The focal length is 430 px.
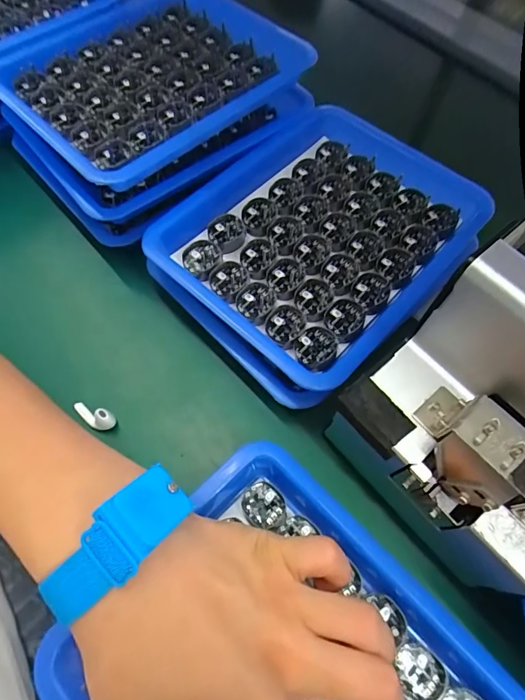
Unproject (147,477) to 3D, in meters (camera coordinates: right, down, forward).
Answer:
(-0.048, 0.054, 0.180)

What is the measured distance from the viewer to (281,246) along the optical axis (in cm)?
31.1

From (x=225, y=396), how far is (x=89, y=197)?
183 mm

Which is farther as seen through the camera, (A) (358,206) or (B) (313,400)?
(A) (358,206)

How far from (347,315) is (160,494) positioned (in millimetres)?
169

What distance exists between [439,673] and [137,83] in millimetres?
438

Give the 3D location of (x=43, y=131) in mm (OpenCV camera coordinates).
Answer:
(-153, -153, 298)

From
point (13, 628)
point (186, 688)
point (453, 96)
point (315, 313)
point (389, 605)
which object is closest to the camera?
point (186, 688)

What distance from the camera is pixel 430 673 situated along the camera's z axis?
229 mm

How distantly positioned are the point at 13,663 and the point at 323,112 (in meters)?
0.48

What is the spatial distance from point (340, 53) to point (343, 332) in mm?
1447

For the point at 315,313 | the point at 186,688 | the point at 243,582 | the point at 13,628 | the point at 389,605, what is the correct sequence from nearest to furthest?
the point at 186,688, the point at 243,582, the point at 389,605, the point at 315,313, the point at 13,628

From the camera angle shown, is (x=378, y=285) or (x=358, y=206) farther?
(x=358, y=206)

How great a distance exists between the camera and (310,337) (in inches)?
10.86

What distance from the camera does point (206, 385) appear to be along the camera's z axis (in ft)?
1.03

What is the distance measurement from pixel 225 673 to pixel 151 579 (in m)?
0.04

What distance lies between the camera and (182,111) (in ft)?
1.06

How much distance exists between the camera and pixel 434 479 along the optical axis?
21.2cm

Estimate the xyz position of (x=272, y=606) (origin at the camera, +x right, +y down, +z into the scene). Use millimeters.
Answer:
(4, 112, 186)

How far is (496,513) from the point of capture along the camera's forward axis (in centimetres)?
20.0

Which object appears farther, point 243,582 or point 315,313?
point 315,313

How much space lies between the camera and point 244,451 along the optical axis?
0.27 meters

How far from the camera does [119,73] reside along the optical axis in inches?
13.43
